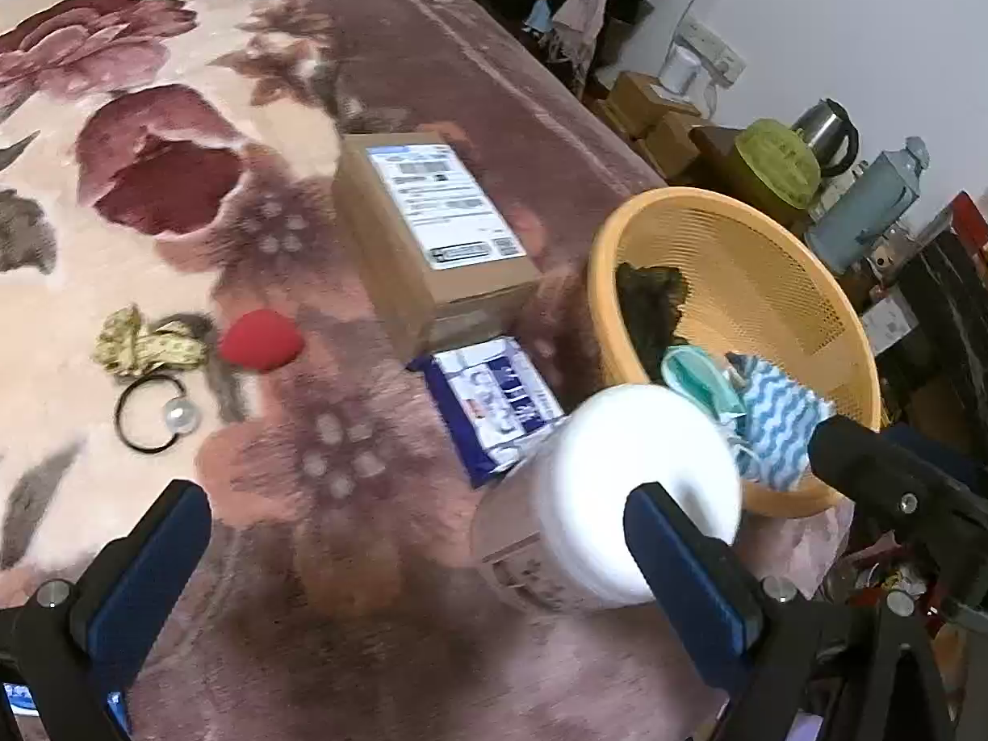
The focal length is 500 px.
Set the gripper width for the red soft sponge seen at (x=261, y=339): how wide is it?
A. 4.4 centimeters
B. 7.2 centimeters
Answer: A.
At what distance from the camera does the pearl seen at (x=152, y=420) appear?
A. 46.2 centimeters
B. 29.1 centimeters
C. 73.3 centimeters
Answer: B.
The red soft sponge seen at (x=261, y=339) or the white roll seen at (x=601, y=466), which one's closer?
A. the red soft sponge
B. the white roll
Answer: B.
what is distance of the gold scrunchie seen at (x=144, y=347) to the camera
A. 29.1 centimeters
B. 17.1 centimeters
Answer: A.
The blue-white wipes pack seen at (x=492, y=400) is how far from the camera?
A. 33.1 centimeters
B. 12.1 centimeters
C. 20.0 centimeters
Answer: A.
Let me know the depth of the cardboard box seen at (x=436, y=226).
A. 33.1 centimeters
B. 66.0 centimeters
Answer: A.
